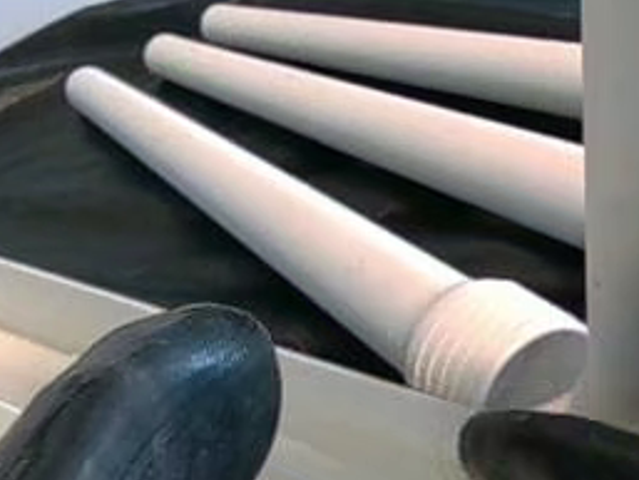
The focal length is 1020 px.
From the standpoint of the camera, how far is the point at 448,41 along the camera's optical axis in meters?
0.504

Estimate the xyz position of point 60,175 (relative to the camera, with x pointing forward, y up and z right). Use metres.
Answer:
(0.515, 0.031, -0.123)

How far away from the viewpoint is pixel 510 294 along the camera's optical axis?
11.51 inches

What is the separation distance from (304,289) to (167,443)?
0.290m

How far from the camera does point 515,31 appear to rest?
0.540 m

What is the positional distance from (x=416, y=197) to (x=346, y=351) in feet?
0.354

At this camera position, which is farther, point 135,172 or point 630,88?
point 135,172

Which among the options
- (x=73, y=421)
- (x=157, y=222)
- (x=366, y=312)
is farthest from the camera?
(x=157, y=222)

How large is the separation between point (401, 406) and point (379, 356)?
55 mm

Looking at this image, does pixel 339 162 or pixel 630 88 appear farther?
pixel 339 162

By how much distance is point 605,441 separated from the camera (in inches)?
7.29

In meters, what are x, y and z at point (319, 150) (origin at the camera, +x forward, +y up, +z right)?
(0.481, 0.042, 0.002)

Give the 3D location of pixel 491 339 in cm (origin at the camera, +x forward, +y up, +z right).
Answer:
(27.8, -2.8, 4.8)

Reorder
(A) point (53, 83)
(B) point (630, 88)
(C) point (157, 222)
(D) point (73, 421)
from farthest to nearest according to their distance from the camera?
(A) point (53, 83), (C) point (157, 222), (B) point (630, 88), (D) point (73, 421)

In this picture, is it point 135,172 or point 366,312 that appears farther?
point 135,172

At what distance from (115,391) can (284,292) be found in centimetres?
30.5

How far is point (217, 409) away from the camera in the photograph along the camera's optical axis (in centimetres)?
8.7

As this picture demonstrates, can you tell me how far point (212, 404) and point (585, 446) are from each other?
120 millimetres

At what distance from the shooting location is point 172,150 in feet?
1.564

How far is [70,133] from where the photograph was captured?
56.6cm

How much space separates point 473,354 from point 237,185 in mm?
175

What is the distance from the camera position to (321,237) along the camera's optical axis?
368 millimetres

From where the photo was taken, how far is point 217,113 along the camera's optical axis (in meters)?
0.548
